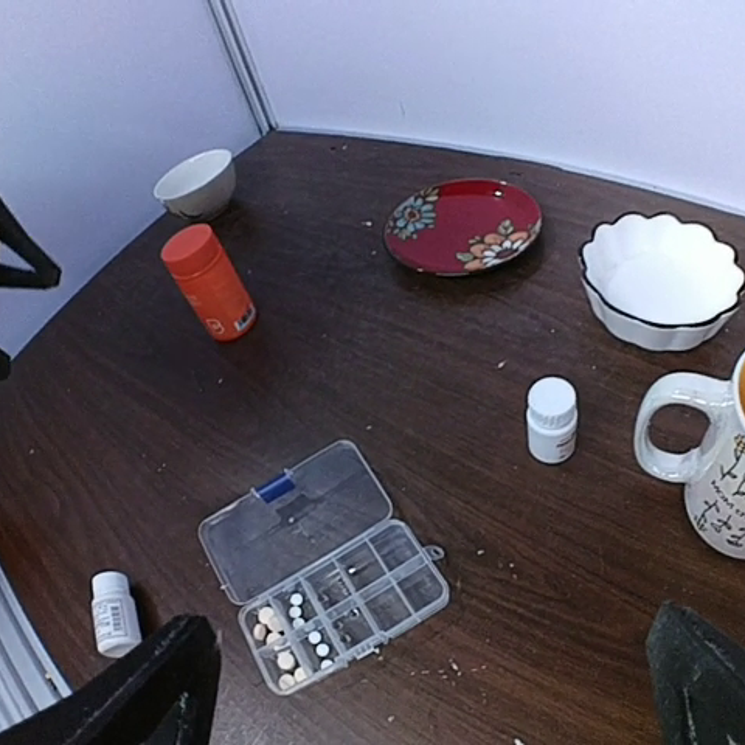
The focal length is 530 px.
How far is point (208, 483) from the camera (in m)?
0.390
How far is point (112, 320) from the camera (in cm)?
56.0
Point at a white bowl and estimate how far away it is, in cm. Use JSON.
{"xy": [663, 283], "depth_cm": 41.6}
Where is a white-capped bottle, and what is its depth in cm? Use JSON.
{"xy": [550, 415], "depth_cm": 30.7}
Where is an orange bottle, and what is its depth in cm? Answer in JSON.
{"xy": [194, 256], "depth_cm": 41.2}
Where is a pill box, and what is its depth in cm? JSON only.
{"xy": [315, 534], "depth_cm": 33.6}
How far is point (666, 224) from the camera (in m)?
0.420
